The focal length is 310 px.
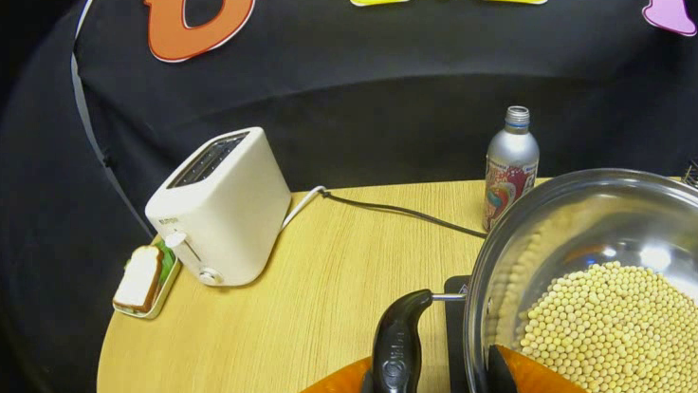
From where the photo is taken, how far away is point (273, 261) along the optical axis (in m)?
0.406

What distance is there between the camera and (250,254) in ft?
1.227

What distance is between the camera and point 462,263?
1.079ft

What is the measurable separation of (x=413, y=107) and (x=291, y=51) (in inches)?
10.16

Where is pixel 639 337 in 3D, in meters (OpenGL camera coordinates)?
(0.182, -0.105, -0.108)

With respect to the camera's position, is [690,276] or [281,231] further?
[281,231]

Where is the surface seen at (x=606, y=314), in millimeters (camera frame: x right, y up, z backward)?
(166, -89, -132)

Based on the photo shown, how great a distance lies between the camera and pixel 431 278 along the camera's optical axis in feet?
1.046

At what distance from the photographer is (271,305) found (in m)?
0.340

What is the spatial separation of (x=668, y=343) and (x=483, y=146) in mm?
501

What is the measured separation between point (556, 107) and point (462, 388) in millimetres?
565

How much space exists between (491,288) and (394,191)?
1.145 ft

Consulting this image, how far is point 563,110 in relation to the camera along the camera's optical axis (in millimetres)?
465

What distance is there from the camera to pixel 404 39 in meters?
0.459

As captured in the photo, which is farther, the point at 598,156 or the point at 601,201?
the point at 598,156

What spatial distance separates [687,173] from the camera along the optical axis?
0.263 m

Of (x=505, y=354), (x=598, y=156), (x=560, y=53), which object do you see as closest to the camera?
(x=505, y=354)

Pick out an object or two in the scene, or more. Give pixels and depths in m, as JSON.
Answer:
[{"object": "side handle", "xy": [400, 359], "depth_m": 0.105}]
